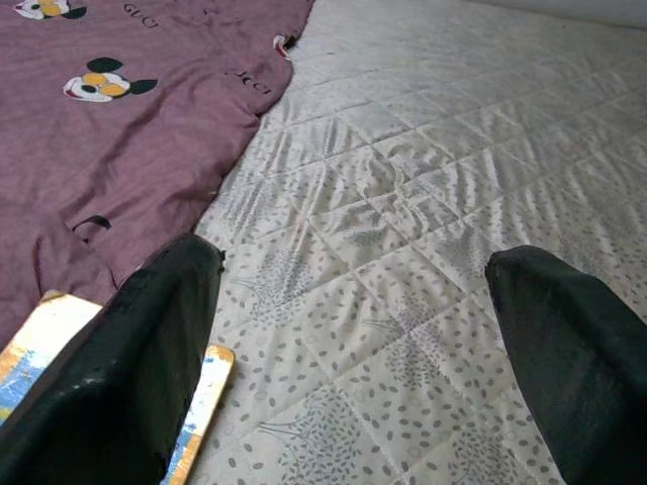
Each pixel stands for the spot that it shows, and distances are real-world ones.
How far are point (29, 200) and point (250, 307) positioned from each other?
0.276 metres

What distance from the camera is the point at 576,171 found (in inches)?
26.14

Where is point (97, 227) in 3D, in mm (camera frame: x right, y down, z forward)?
(-243, -12, 444)

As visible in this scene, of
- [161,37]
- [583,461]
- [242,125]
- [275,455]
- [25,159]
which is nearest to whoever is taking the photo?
[583,461]

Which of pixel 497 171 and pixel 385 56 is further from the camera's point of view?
pixel 385 56

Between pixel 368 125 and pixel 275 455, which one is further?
pixel 368 125

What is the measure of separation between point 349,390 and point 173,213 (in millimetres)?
270

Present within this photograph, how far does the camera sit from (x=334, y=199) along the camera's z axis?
1.814ft

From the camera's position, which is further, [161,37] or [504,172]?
[161,37]

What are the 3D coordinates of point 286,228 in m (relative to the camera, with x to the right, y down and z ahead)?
(-0.046, -0.012, 0.509)

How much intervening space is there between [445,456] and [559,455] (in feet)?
1.055

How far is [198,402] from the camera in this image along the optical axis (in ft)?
1.120

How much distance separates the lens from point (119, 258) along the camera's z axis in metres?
0.421

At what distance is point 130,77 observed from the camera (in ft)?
2.179

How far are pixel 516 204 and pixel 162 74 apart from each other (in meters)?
0.590

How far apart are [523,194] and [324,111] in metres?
0.338

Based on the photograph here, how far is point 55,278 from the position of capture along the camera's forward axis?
1.273 feet

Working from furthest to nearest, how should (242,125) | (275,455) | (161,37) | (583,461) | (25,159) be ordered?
(161,37)
(242,125)
(25,159)
(275,455)
(583,461)

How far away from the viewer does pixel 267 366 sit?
1.280 ft

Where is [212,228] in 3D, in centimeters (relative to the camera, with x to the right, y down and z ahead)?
(-13.3, -1.2, 49.5)

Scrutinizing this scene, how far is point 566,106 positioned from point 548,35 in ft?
1.141

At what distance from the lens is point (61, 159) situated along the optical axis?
513 mm

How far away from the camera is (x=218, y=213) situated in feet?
1.682
